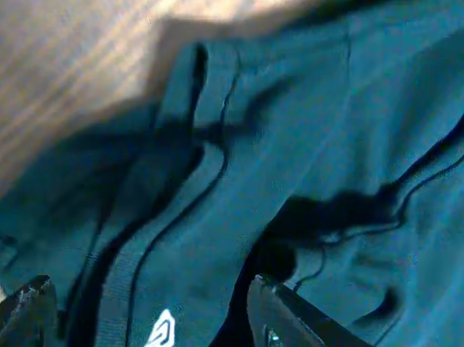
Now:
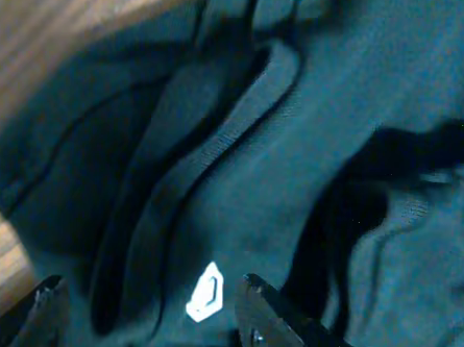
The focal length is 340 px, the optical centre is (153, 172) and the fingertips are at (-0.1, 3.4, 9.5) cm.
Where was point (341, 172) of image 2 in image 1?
[265, 231]
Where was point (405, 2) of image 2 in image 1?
[297, 117]
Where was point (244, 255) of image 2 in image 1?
[190, 302]
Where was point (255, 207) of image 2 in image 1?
[199, 262]
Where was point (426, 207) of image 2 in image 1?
[322, 260]
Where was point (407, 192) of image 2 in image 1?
[308, 249]
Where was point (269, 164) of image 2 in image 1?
[209, 226]
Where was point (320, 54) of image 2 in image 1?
[238, 151]
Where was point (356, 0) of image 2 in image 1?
[264, 113]
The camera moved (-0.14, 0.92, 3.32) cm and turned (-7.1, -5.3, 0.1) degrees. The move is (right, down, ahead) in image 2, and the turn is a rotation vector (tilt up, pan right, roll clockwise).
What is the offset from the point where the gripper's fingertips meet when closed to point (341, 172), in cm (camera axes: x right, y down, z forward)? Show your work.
In image 1: (265, 231)
Lens distortion: small
Without the rotation = (265, 231) rotated by (7.1, 5.3, -0.1) degrees = (299, 189)
Parallax in x = 299 - 341 = -42 px
Pixels from centre = 299 - 153 = 146 px
Depth = (focal length * move right - pixels from centre * move ahead) / parallax = (340 * (-0.14) - 146 * 3.32) / (-42) = (-47.6 - 484.72) / (-42) = -532.32 / (-42) = 12.7 cm
Right of the camera = (x - centre x) * depth / focal length = (341 - 153) * 12.7 / 340 = 7.0 cm
Down from the camera = (y - centre y) * depth / focal length = (172 - 172) * 12.7 / 340 = 0.0 cm
From the fingertips = (right, down, depth) - fingertips = (7.0, 0.0, 12.7) - (-0.1, 3.4, 9.5) = (7.1, -3.4, 3.2) cm
If I closed now, would that point be between the fingertips? no
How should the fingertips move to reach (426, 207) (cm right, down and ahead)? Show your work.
In image 1: (322, 260)
Lens distortion: small
Without the rotation = (322, 260) rotated by (7.1, 5.3, -0.1) degrees = (359, 219)
Parallax in x = 359 - 426 = -67 px
Pixels from centre = 359 - 153 = 206 px
Depth = (focal length * move right - pixels from centre * move ahead) / parallax = (340 * (-0.14) - 206 * 3.32) / (-67) = (-47.6 - 683.92) / (-67) = -731.52 / (-67) = 10.9 cm
Right of the camera = (x - centre x) * depth / focal length = (426 - 153) * 10.9 / 340 = 8.8 cm
Down from the camera = (y - centre y) * depth / focal length = (207 - 172) * 10.9 / 340 = 1.1 cm
From the fingertips = (right, down, depth) - fingertips = (8.8, 1.1, 10.9) - (-0.1, 3.4, 9.5) = (8.9, -2.3, 1.4) cm
If I closed now, would that point be between the fingertips? no
